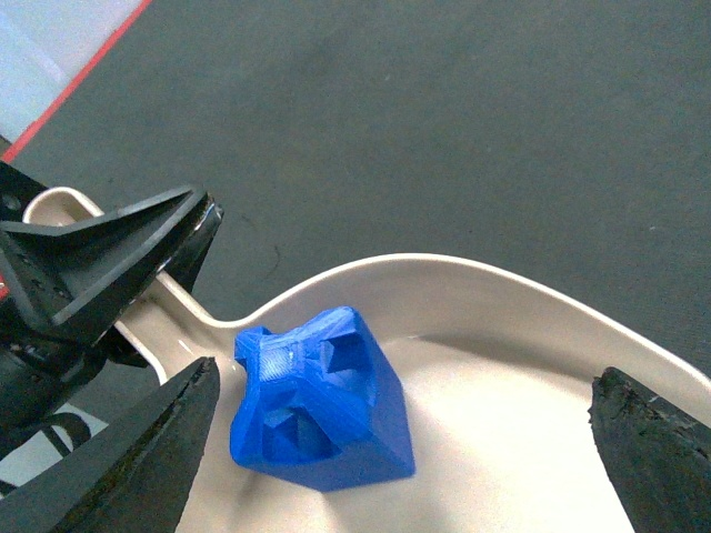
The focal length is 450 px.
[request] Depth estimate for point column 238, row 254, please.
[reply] Around 47.3cm
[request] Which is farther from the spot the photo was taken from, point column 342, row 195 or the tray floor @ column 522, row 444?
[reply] Point column 342, row 195
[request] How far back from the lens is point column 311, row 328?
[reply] Around 15.3cm
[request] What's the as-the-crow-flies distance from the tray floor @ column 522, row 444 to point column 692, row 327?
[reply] Around 19.8cm
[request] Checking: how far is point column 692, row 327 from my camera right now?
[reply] Around 29.8cm
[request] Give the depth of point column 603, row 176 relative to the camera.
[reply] Around 38.1cm
